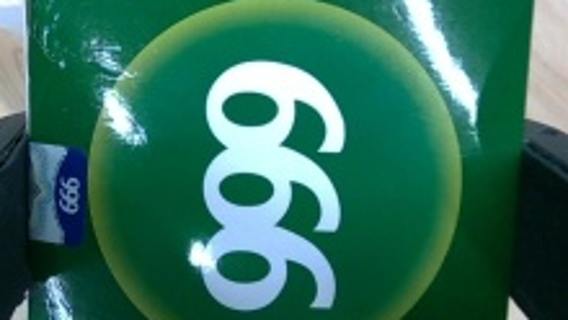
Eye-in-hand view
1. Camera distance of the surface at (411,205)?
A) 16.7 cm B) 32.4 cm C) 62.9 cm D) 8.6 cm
D
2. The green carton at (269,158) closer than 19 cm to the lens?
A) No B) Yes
B
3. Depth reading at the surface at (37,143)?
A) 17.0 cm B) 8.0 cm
B
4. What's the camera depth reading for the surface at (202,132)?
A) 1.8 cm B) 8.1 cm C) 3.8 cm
B
